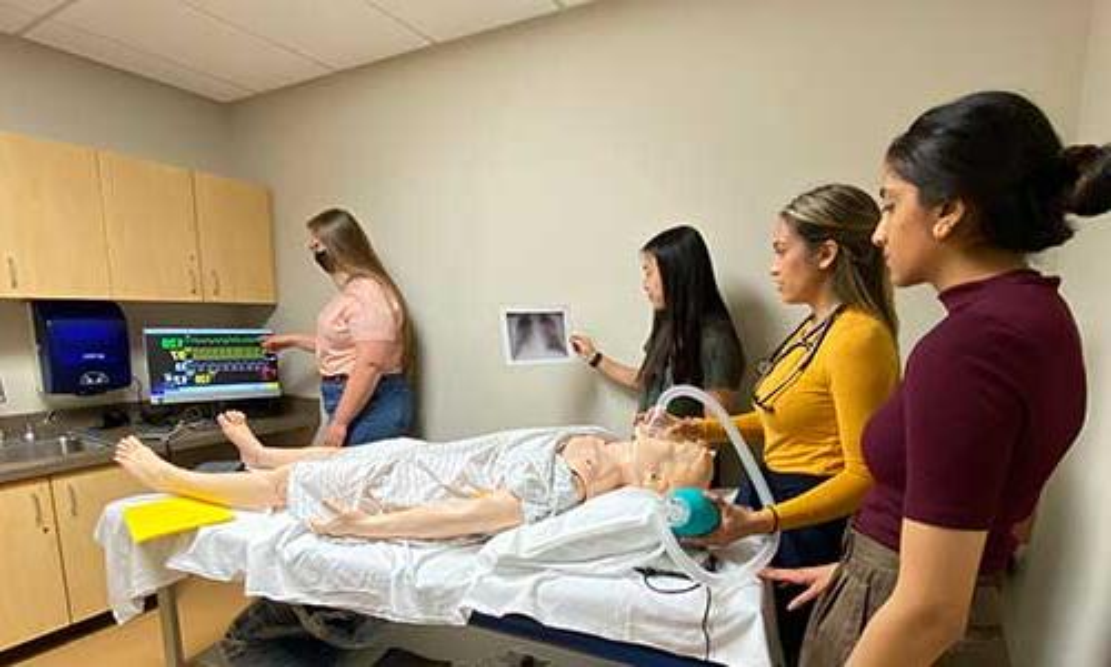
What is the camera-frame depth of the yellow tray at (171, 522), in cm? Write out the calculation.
Edges: (130, 536), (233, 510)
Real span across the line of sight ≈ 29.6 cm
Span in pixels = √((233 − 130)² + (536 − 510)²) = 106 px
Focal length ≈ 580 px
Distance from the camera = focal length × real span ÷ span in pixels = 580 × 29.6 ÷ 106 = 162.0 cm
